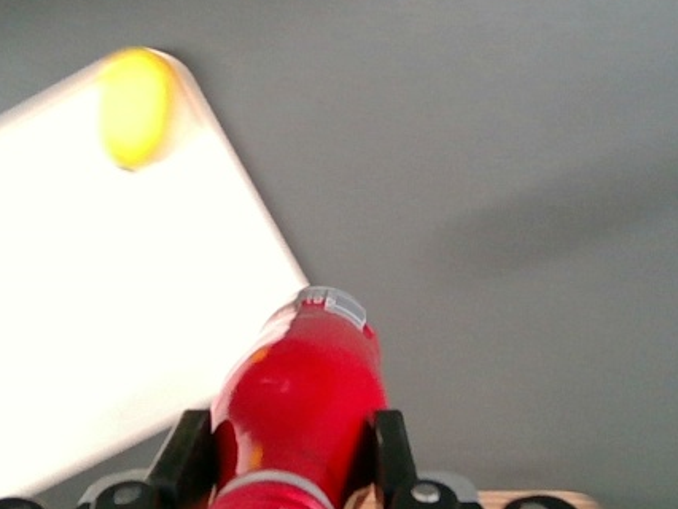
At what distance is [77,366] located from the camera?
0.49 metres

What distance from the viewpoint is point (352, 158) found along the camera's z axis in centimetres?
46.3

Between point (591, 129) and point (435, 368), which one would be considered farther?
point (435, 368)

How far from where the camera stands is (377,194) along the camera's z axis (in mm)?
471

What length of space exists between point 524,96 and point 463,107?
0.152 ft

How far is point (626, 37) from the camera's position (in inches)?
17.84

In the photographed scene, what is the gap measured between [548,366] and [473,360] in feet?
0.20

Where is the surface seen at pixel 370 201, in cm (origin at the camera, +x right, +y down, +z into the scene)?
(2.4, -4.1, 47.1)

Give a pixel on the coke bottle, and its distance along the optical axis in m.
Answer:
(292, 415), 0.135 m

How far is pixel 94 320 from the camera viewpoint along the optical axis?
18.88 inches

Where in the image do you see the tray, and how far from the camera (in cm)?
[11,295], 47.1 cm

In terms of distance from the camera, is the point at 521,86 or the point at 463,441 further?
the point at 463,441

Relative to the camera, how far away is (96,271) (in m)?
0.47

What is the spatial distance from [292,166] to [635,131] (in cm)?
26.4

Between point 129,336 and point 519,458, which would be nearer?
point 129,336

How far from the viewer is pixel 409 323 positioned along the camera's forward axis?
49.6 cm

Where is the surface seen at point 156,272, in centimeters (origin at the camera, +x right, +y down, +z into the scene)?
(-14.2, 1.4, 47.4)

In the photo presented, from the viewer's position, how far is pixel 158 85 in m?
0.40

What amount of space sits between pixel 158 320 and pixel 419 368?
21.3 centimetres
